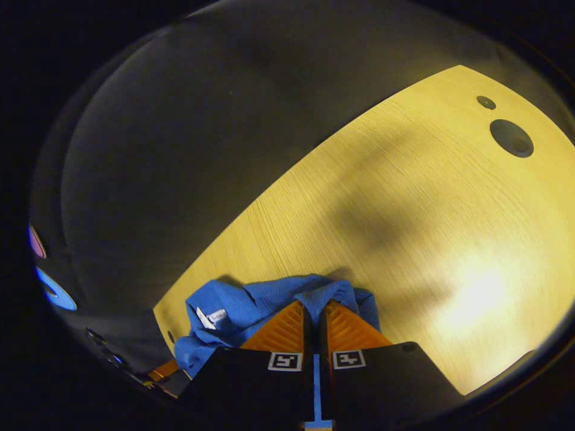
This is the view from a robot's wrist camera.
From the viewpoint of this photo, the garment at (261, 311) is 18.8 cm away.
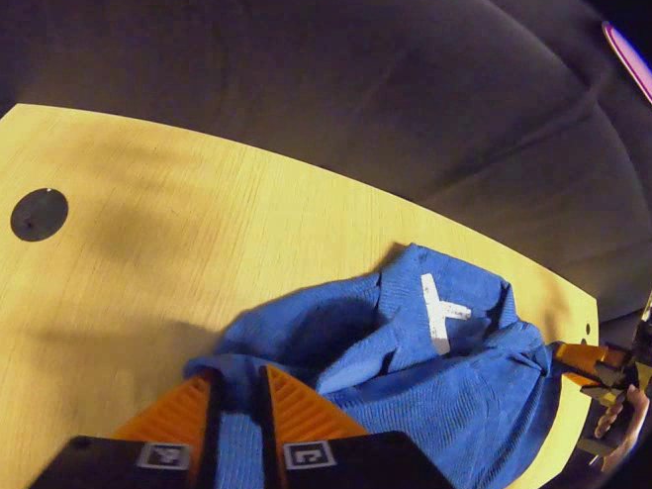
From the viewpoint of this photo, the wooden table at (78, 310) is 17.1 cm away.
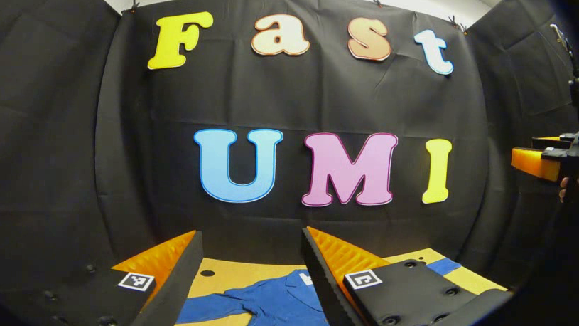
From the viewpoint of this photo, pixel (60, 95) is 48.6 cm away.
